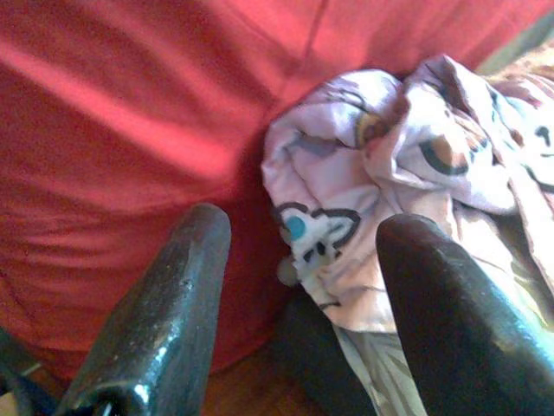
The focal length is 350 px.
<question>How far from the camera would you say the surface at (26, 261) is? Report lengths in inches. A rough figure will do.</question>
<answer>Judging by eye, the surface at (26, 261) is 12in from the camera.</answer>
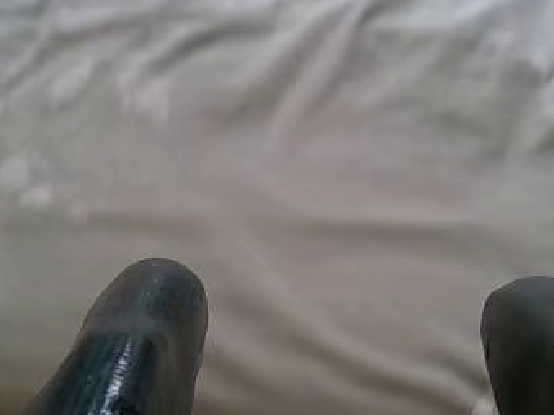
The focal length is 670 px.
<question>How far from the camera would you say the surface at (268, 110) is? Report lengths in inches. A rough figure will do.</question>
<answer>Judging by eye, the surface at (268, 110) is 15in from the camera.</answer>
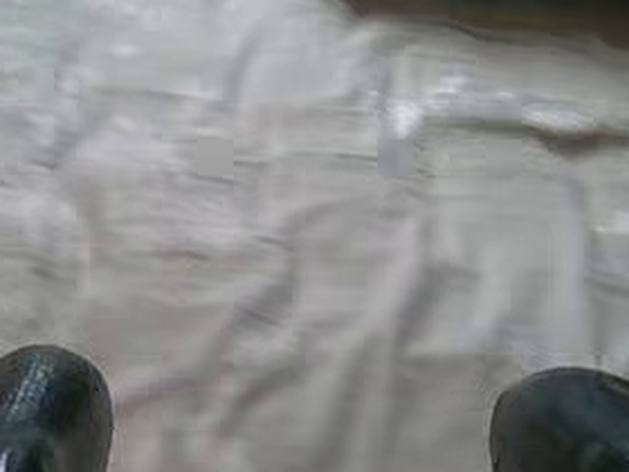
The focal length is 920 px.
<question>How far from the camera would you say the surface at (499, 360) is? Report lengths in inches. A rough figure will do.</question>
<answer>Judging by eye, the surface at (499, 360) is 23in from the camera.</answer>
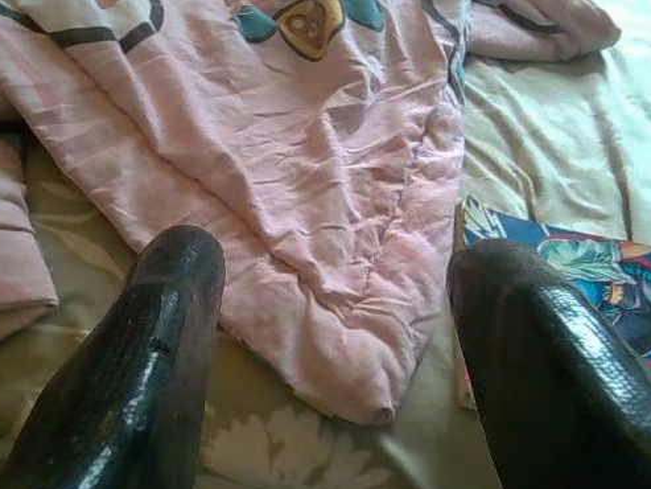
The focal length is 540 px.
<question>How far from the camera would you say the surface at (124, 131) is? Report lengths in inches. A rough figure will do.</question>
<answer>Judging by eye, the surface at (124, 131) is 12in from the camera.</answer>
